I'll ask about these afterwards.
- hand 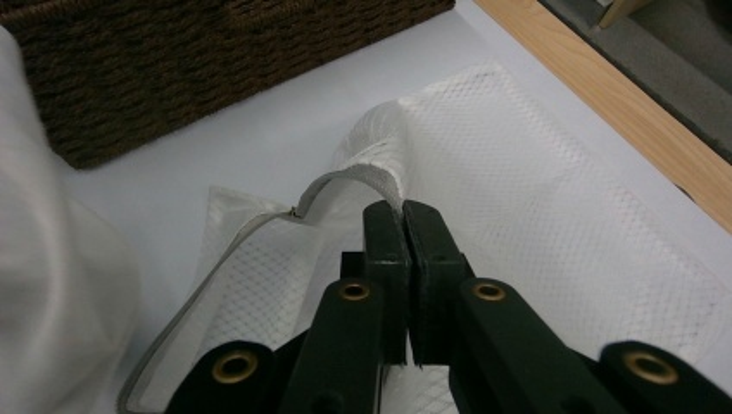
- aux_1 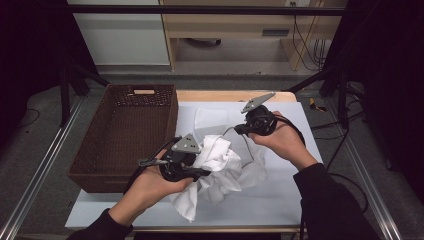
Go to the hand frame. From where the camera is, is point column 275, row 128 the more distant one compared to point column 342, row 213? yes
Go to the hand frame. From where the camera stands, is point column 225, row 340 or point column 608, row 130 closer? point column 225, row 340
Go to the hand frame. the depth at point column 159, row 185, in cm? 28.4cm
